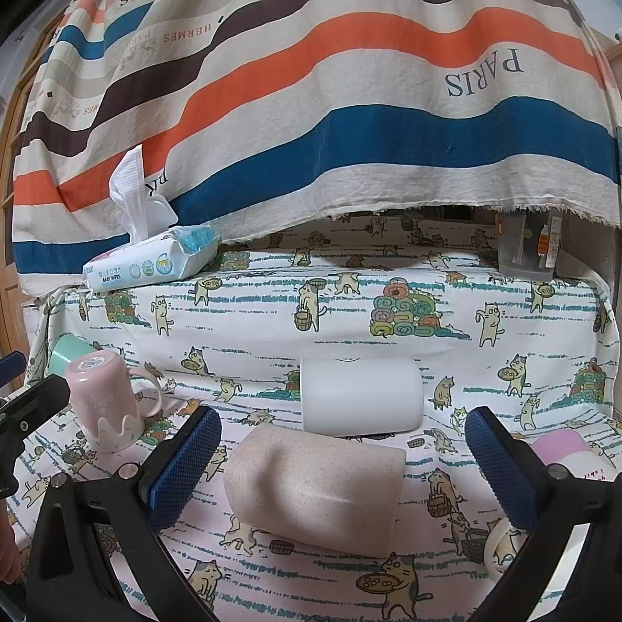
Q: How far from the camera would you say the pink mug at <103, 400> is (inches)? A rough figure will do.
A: Close to 8 inches.
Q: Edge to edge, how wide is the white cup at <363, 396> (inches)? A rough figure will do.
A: Roughly 3 inches.
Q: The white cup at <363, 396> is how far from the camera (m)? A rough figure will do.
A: It's about 0.25 meters away.
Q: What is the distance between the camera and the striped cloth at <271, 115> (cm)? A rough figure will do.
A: Close to 29 centimeters.
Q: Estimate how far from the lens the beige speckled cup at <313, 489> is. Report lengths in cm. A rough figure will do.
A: 14 centimeters from the camera.
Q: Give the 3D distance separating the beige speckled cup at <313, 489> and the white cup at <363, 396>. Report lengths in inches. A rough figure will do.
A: They're about 5 inches apart.
